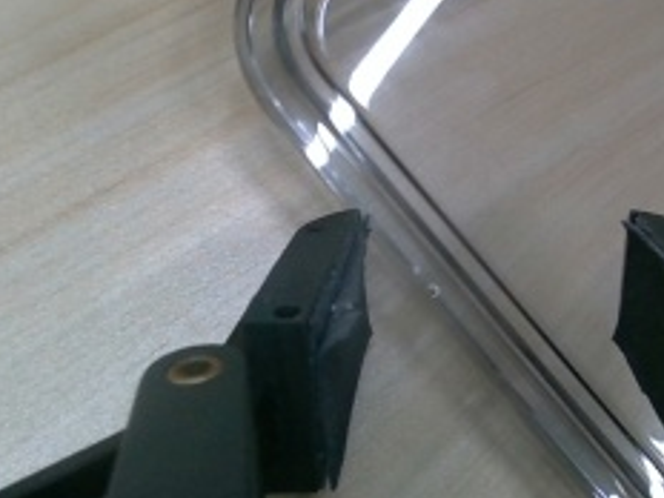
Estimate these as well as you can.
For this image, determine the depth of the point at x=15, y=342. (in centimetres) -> From where the picture was taken, the point at x=15, y=342 is about 10.4 centimetres away.
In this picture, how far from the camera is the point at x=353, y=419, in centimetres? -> The point at x=353, y=419 lies at roughly 10.7 centimetres from the camera.
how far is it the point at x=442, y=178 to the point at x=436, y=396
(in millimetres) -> As the crow flies, the point at x=442, y=178 to the point at x=436, y=396 is 45 millimetres.
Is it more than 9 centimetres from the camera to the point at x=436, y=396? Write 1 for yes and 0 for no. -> 1
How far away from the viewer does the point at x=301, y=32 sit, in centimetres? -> The depth of the point at x=301, y=32 is 13.5 centimetres.
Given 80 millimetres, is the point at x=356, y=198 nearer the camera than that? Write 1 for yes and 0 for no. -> 0
